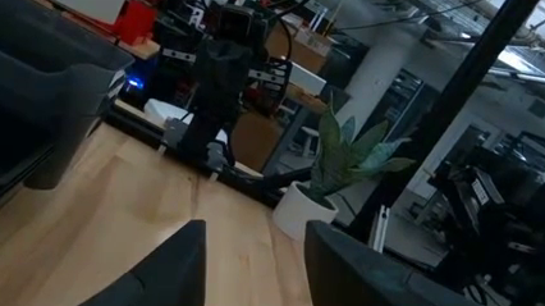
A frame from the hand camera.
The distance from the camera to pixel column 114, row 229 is 17.5 inches.
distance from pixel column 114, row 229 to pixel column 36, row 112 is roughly 6.7 inches
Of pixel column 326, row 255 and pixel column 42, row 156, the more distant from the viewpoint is pixel column 42, row 156.
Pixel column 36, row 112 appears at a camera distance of 12.8 inches.
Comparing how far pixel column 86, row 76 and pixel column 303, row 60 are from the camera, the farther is pixel column 303, row 60.
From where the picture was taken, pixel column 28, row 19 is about 16.3 inches away.
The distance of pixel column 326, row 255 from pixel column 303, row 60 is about 99.8 inches.
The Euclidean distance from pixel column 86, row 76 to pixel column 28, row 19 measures 6.2 inches.
